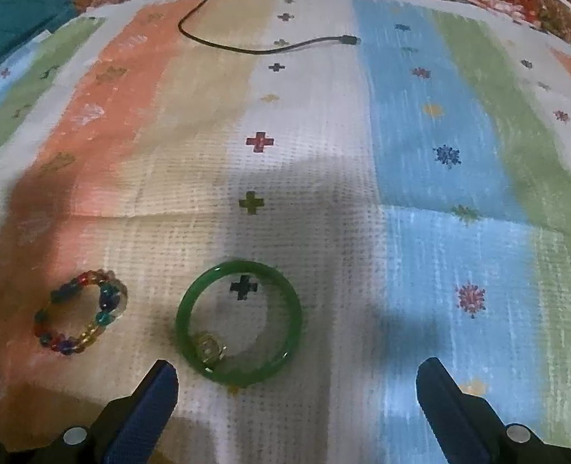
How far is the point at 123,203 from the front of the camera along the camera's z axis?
23.4 cm

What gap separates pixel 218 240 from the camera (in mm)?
214

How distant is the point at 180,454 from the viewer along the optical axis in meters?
0.15

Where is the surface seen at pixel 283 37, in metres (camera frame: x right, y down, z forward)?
(-0.005, -0.217, 0.338)

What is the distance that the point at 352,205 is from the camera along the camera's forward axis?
0.702 ft

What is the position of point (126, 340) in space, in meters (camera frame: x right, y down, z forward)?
(-0.097, 0.063, 0.184)

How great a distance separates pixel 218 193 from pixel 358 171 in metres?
0.10

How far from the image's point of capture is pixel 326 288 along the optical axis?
192 mm

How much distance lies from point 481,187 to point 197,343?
22.1 cm

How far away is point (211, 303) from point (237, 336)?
2.6 centimetres

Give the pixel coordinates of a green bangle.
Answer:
(238, 325)

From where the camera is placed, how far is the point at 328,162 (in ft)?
0.78

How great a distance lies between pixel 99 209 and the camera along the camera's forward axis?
0.23m

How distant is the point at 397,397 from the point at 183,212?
0.18 m

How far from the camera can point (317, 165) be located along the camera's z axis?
0.776 feet

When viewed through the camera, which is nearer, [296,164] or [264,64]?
[296,164]

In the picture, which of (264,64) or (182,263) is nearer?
(182,263)

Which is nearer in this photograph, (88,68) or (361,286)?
(361,286)
